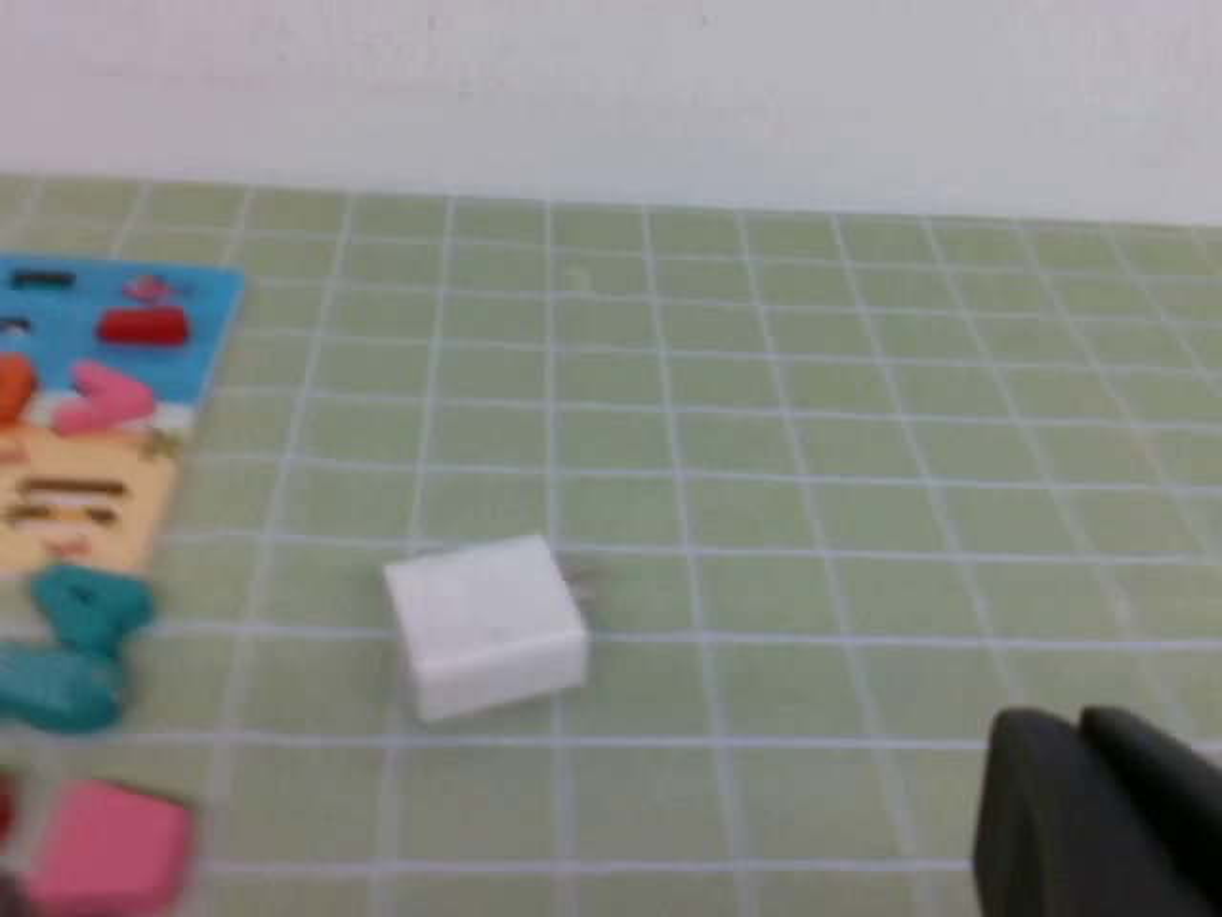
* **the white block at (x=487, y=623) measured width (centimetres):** 4.5
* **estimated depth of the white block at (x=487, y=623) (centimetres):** 29.3
